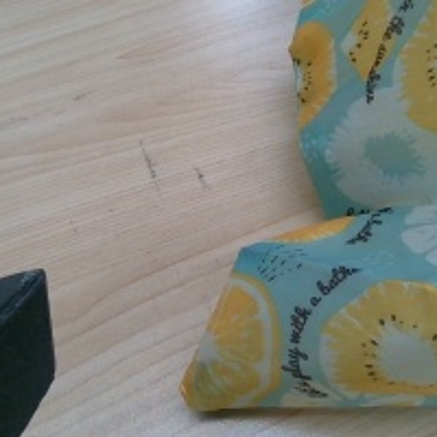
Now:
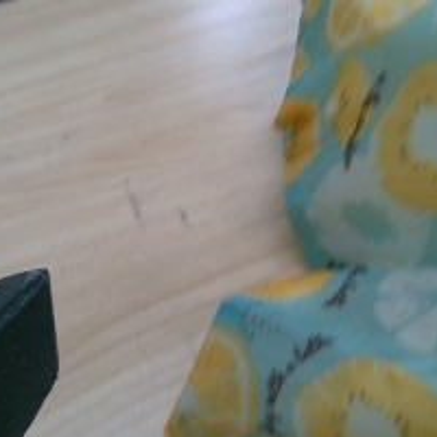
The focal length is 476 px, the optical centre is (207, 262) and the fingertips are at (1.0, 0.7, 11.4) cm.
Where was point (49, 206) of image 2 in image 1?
[62, 167]
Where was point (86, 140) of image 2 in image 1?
[99, 101]
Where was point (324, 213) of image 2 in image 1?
[344, 153]
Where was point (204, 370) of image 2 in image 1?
[223, 316]
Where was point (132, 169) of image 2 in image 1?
[147, 129]
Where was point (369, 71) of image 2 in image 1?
[391, 2]
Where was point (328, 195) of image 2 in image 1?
[349, 134]
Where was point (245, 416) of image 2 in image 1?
[269, 361]
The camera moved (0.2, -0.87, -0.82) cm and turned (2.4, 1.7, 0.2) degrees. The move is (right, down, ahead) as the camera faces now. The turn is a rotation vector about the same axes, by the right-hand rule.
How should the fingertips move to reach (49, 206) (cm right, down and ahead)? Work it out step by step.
In image 1: (62, 167)
Lens distortion: small
With the camera's turn undone = (62, 167) rotated by (-2.4, -1.7, -0.2) degrees = (47, 187)
Shift in y = 187 − 206 = -19 px
Pixels from centre = 187 − 262 = -75 px
Depth = (focal length × move down − pixels from centre × move ahead) ÷ shift = (476 × (-0.87) − (-75) × (-0.82)) ÷ (-19) = (-414.12 − 61.5) ÷ (-19) = -475.62 ÷ (-19) = 25.0 cm
Right of the camera = (x − centre x) × depth ÷ focal length = (49 − 207) × 25.0 ÷ 476 = -8.3 cm
Down from the camera = (y − centre y) × depth ÷ focal length = (206 − 262) × 25.0 ÷ 476 = -2.9 cm
From the fingertips = (right, down, depth) − fingertips = (-8.3, -2.9, 25.0) − (1.0, 0.7, 11.4) = (-9.3, -3.6, 13.6) cm
Would closing now pinch that exact spot? no
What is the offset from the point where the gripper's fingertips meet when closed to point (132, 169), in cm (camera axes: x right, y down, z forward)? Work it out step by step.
In image 1: (147, 129)
Lens distortion: small
With the camera's turn undone = (147, 129) rotated by (-2.4, -1.7, -0.2) degrees = (133, 150)
Shift in y = 150 − 169 = -19 px
Pixels from centre = 150 − 262 = -112 px
Depth = (focal length × move down − pixels from centre × move ahead) ÷ shift = (476 × (-0.87) − (-112) × (-0.82)) ÷ (-19) = (-414.12 − 91.84) ÷ (-19) = -505.96 ÷ (-19) = 26.6 cm
Right of the camera = (x − centre x) × depth ÷ focal length = (132 − 207) × 26.6 ÷ 476 = -4.2 cm
Down from the camera = (y − centre y) × depth ÷ focal length = (169 − 262) × 26.6 ÷ 476 = -5.2 cm
From the fingertips = (right, down, depth) − fingertips = (-4.2, -5.2, 26.6) − (1.0, 0.7, 11.4) = (-5.2, -5.9, 15.2) cm
Would closing now pinch that exact spot? no
